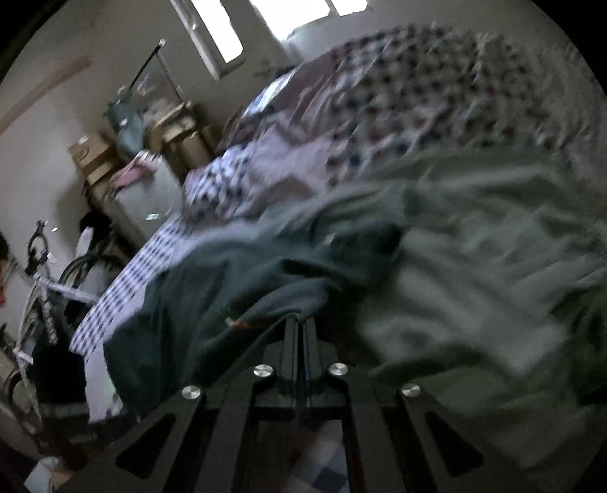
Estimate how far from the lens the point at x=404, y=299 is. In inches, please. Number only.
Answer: 8.2
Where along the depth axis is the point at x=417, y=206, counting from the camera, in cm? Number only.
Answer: 28.0
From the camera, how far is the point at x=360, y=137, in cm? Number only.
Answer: 40.6
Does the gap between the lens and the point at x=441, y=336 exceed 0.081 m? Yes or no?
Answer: yes
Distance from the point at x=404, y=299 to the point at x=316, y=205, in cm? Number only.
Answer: 20.9
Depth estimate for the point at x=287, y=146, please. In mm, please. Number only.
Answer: 543
